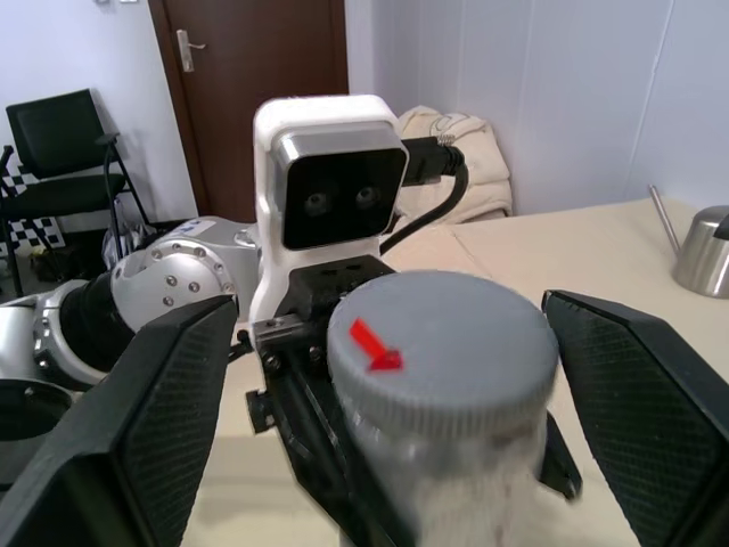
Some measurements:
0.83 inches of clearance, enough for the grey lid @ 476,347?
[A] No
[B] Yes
A
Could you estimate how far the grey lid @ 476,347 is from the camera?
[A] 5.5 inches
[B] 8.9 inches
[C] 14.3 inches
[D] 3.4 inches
D
